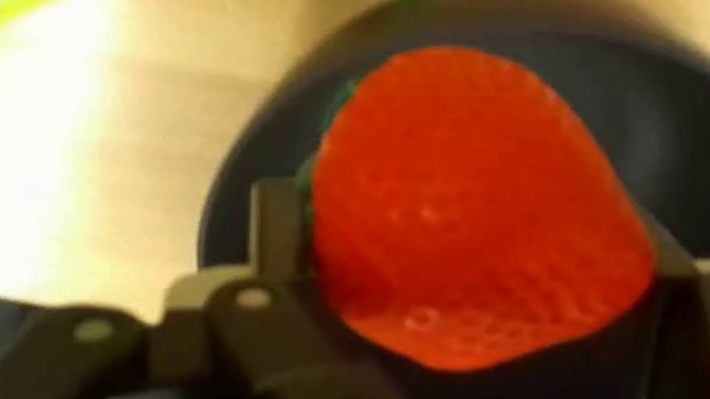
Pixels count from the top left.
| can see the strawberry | 1. |
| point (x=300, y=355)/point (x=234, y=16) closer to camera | Point (x=300, y=355). |
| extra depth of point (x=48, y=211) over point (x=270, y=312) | 24.8 cm. |
